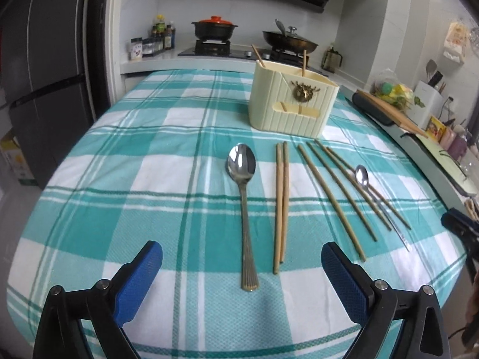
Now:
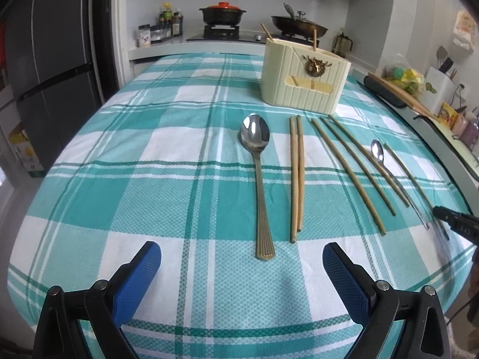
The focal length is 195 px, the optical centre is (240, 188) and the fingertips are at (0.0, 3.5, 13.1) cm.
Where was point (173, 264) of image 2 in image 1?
[167, 294]
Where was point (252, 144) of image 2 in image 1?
[238, 176]
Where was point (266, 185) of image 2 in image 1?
[251, 217]
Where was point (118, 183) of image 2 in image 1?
[111, 213]
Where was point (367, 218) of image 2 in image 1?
[348, 246]
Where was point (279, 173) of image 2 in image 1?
[264, 204]
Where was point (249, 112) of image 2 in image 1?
[237, 139]
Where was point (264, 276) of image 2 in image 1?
[249, 305]
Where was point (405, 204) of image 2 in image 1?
[388, 228]
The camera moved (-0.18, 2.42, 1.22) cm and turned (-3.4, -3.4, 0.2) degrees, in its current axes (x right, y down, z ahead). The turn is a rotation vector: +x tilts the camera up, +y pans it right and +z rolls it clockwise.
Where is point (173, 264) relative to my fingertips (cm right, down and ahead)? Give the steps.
Match in image 1: (167, 294)
Lens distortion: too large to triangulate
Estimated depth ~ 14.2 cm
Right of the camera ~ -5.4 cm
Down from the camera ~ 6.1 cm
From the fingertips = (right, down, depth) - fingertips = (-5.4, 6.1, 14.2) - (0.0, 3.5, 13.1) = (-5.4, 2.6, 1.1) cm
Between the fingers? no
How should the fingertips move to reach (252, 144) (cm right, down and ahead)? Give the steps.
Match in image 1: (238, 176)
Lens distortion: small
Without the rotation = (238, 176) rotated by (3.4, 3.4, -0.2) degrees = (250, 164)
Disparity in y = 164 - 144 = 20 px
Pixels from centre = 164 - 188 = -24 px
Depth = (focal length * move down - pixels from centre * move ahead) / disparity = (195 * 2.42 - (-24) * 1.22) / 20 = (471.9 - (-29.28)) / 20 = 501.18 / 20 = 25.1 cm
Right of the camera = (x - centre x) * depth / focal length = (252 - 240) * 25.1 / 195 = 1.5 cm
Down from the camera = (y - centre y) * depth / focal length = (144 - 188) * 25.1 / 195 = -5.7 cm
From the fingertips = (right, down, depth) - fingertips = (1.5, -5.7, 25.1) - (0.0, 3.5, 13.1) = (1.5, -9.2, 12.0) cm
Between the fingers? no
